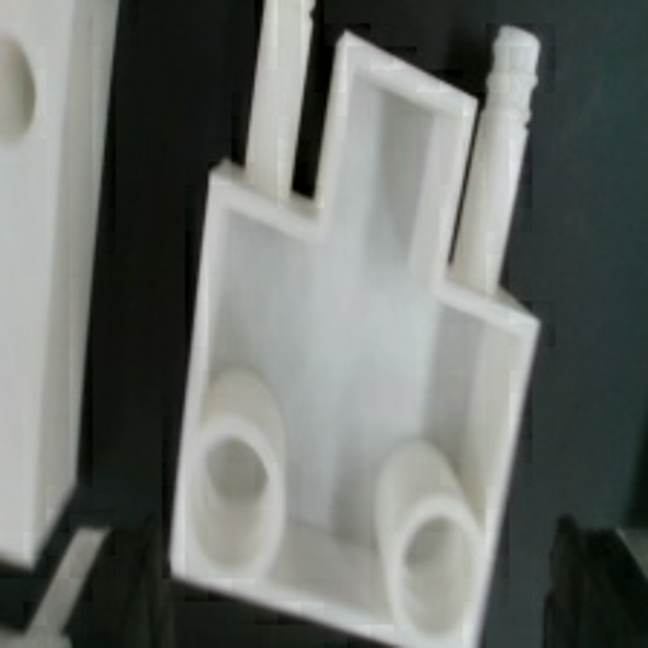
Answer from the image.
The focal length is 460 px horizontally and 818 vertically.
Need depth of pixel (x=513, y=429) from the camera. Roughly is fine.
Answer:
0.15 m.
Give me the depth of the stepped panel at (x=348, y=377). Roughly is fine.
Answer:
0.17 m.
What is the distance between the stepped panel at (x=348, y=377) and pixel (x=513, y=429), measured point to point? Roughly is fine.
Answer:
0.06 m.
Need the closer of pixel (x=339, y=131) and pixel (x=556, y=284) to the camera.
Answer:
Pixel (x=339, y=131).
From pixel (x=556, y=284), how far is pixel (x=96, y=377)? Roughly is fine.
Answer:
0.17 m.
